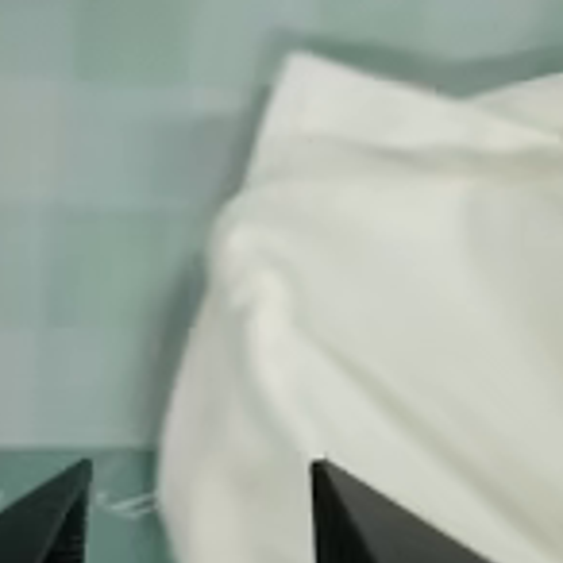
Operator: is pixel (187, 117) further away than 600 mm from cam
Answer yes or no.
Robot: no
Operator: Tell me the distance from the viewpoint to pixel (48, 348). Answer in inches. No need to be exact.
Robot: roughly 12 in
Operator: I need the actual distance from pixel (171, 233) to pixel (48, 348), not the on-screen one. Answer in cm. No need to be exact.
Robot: roughly 6 cm
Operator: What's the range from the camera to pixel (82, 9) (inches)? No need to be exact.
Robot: roughly 12 in
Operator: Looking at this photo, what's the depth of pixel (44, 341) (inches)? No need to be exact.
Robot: roughly 12 in
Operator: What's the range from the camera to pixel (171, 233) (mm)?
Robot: roughly 312 mm
